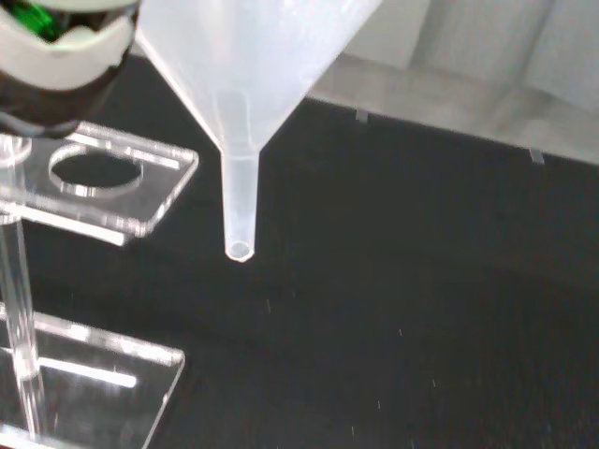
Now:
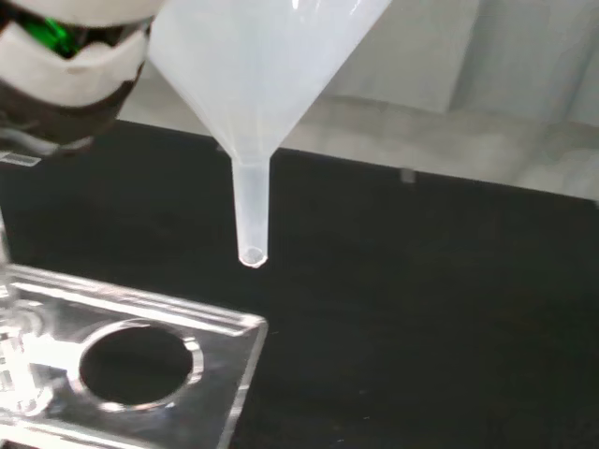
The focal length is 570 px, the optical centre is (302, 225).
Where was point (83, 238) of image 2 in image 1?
hidden
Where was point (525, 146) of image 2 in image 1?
[478, 106]
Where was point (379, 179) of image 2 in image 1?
[340, 122]
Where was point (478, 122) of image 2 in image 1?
[437, 80]
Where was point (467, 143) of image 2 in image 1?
[426, 99]
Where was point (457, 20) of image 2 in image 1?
out of view
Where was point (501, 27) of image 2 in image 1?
out of view
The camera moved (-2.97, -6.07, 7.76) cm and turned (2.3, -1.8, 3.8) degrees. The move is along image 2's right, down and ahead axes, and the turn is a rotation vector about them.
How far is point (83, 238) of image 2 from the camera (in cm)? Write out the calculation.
Match in image 1: hidden, so can't triangulate
Depth ≈ 59.1 cm
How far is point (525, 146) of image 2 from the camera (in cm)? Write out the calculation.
Match in image 1: (478, 106)
Lens distortion: small
Without the rotation = (478, 106) rotated by (-2.3, 1.8, -3.8) degrees = (489, 117)
Parallax in x = 489 − 525 = -36 px
Pixels from centre = 489 − 302 = 187 px
Depth = (focal length × move right − pixels from centre × move ahead) / parallax = (570 × (-2.97) − 187 × 7.76) / (-36) = (-1692.9 − 1451.12) / (-36) = -3144.02 / (-36) = 87.3 cm
